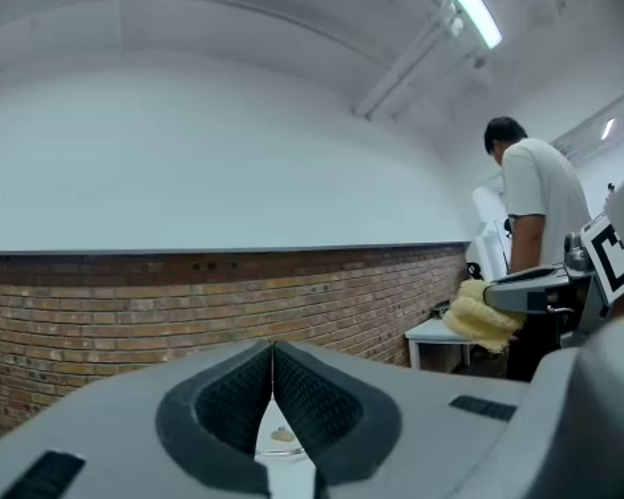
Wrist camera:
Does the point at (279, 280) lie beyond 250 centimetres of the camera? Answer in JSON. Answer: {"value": false}
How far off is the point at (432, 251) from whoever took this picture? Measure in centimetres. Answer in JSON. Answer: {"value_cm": 207.5}
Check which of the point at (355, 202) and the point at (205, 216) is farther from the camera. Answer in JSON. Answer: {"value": "point at (355, 202)"}
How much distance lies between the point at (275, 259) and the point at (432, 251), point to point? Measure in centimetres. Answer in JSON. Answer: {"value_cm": 178.7}
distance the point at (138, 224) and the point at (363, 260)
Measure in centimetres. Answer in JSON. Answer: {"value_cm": 136.1}
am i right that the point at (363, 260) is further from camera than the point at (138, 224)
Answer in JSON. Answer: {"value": true}
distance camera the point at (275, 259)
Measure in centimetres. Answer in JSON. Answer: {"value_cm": 108.6}
